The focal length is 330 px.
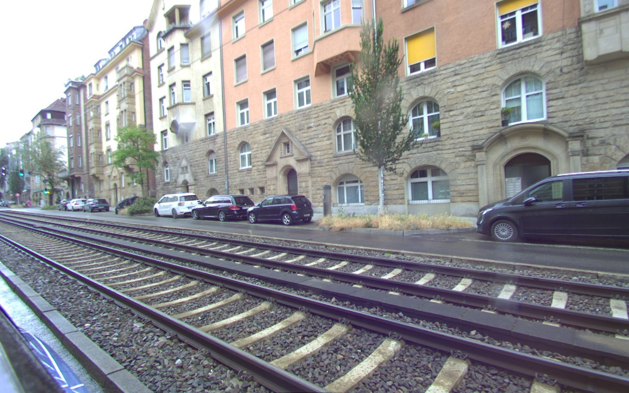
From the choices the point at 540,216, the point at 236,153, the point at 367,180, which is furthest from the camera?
the point at 236,153

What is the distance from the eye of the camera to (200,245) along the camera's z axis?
10.8 m

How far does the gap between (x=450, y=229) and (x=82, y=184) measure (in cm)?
5692

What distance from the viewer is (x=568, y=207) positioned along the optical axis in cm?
849

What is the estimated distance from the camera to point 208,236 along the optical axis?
12265mm

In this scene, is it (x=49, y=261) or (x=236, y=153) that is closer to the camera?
(x=49, y=261)

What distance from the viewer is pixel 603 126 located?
456 inches

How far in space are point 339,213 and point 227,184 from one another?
43.5 feet

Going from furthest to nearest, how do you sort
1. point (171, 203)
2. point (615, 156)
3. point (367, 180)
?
1. point (171, 203)
2. point (367, 180)
3. point (615, 156)

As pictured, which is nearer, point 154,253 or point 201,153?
point 154,253

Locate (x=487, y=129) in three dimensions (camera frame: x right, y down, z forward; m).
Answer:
(7.59, -2.75, 13.96)

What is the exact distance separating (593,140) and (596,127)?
0.44 m

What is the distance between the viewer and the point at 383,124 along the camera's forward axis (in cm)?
1358

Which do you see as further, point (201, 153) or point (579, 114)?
point (201, 153)

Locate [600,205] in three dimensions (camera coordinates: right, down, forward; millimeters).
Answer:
(7179, 251, 8075)

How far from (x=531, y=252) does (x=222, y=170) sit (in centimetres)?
2231

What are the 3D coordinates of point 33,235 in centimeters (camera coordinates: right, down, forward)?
(-1283, 181, 1519)

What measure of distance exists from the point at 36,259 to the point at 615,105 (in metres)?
18.6

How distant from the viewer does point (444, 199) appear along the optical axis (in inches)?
616

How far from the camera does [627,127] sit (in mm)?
11168

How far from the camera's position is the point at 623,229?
783 cm

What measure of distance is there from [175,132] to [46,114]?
5830 centimetres

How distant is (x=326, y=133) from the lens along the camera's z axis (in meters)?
19.6
